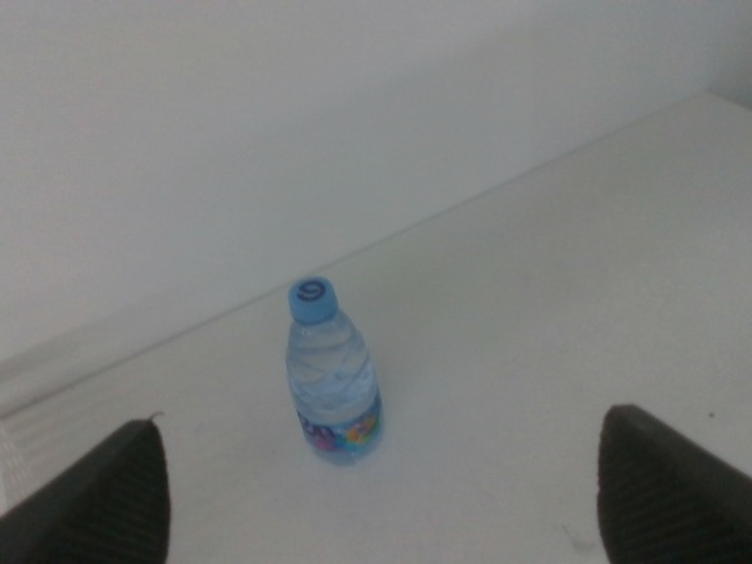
Query: By how much, and which way, is the bottle off to the side of the gripper?
Result: 0.02 m left
Query: The bottle — how far ahead of the fingertips along the approach axis?
Result: 0.32 m
